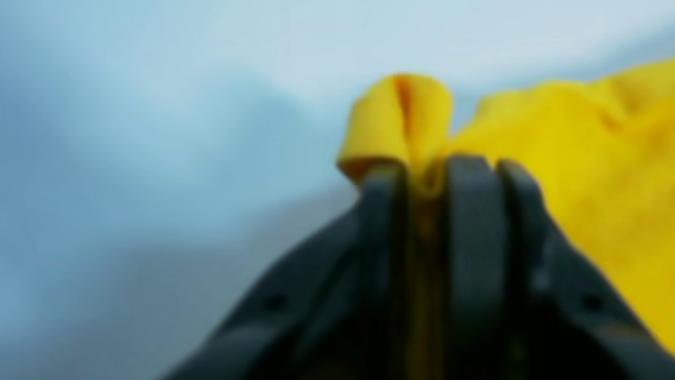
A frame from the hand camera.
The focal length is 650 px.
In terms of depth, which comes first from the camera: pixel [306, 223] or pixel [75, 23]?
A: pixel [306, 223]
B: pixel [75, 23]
A

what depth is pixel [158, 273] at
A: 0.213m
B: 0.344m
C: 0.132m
A

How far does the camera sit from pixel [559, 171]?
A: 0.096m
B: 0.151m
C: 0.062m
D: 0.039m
B

